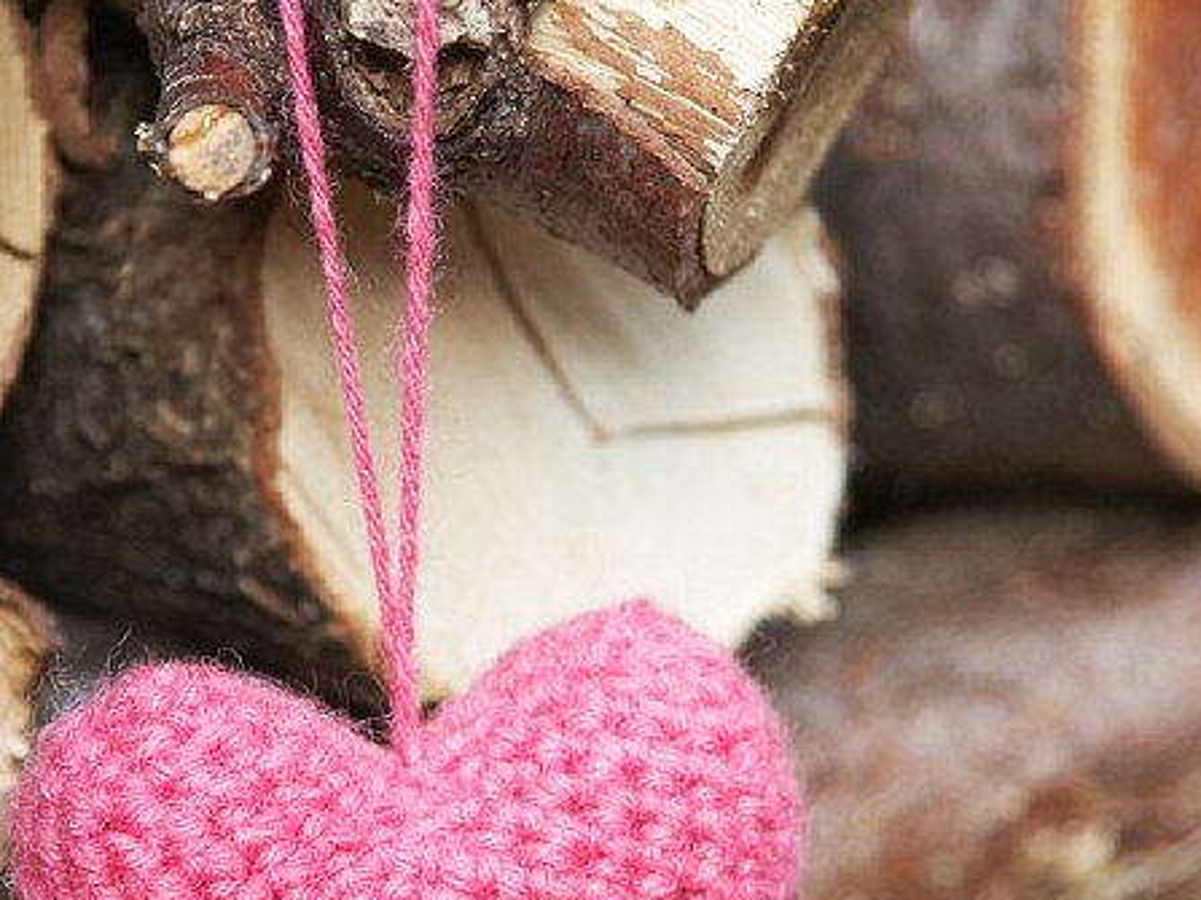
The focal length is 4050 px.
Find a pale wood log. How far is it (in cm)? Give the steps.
Pixel: (522, 428)
Endpoints: (9, 412), (842, 455)
Size in pixels = √((842 − 9)² + (455 − 412)²) = 834 px
Actual size ≈ 9.0 cm
Distance from the camera = focal length × actual size ÷ size in pixels = 4050 × 9.0 ÷ 834 = 43.7 cm
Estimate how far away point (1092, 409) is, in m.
0.495
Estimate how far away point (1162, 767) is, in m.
0.500
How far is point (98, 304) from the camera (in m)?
0.430
